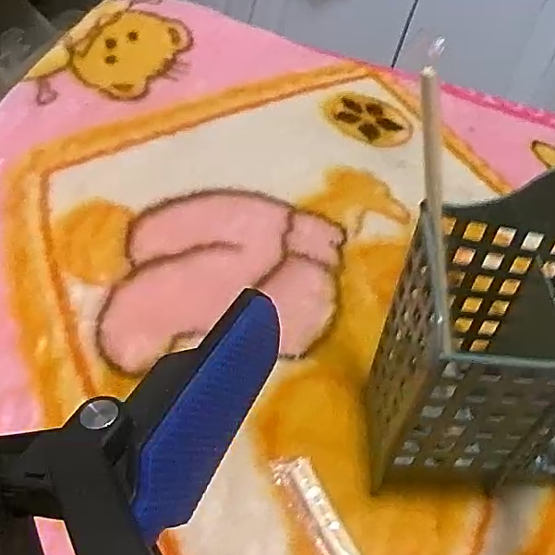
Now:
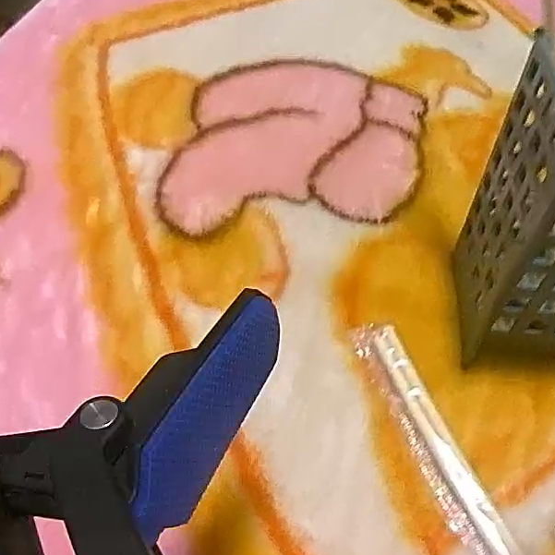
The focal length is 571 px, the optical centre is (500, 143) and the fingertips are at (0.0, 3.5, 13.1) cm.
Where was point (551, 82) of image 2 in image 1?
[432, 264]
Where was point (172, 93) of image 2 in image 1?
[107, 227]
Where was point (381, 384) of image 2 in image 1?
[298, 510]
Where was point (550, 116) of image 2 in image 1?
[429, 296]
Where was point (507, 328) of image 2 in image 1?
[408, 462]
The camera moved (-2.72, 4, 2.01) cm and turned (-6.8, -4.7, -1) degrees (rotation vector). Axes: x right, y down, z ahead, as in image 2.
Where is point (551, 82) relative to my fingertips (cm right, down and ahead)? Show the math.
Match in image 1: (432, 264)
Lens distortion: small
With the camera's turn undone = (432, 264) rotated by (6.8, 4.7, 1) degrees = (479, 193)
Shift in y = 193 − 82 = 111 px
Pixels from centre = 193 − 143 = 50 px
Depth = (focal length × move down − pixels from centre × move ahead) / shift = (571 × 4 − 50 × 2.01) / 111 = (2284 − 100.5) / 111 = 2183.5 / 111 = 19.7 cm
Right of the camera = (x − centre x) × depth / focal length = (551 − 500) × 19.7 / 571 = 1.8 cm
Down from the camera = (y − centre y) × depth / focal length = (82 − 143) × 19.7 / 571 = -2.1 cm
From the fingertips = (right, down, depth) − fingertips = (1.8, -2.1, 19.7) − (0.0, 3.5, 13.1) = (1.8, -5.6, 6.6) cm
Is that point where the fingertips would close? no
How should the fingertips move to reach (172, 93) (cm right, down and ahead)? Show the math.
Match in image 1: (107, 227)
Lens distortion: too large to triangulate
Estimated depth ≈ 28.5 cm
Right of the camera ≈ -18.7 cm
Down from the camera ≈ -2.8 cm
From the fingertips = (right, down, depth) − fingertips = (-18.7, -2.8, 28.5) − (0.0, 3.5, 13.1) = (-18.7, -6.3, 15.4) cm
Is that point where the fingertips would close? no
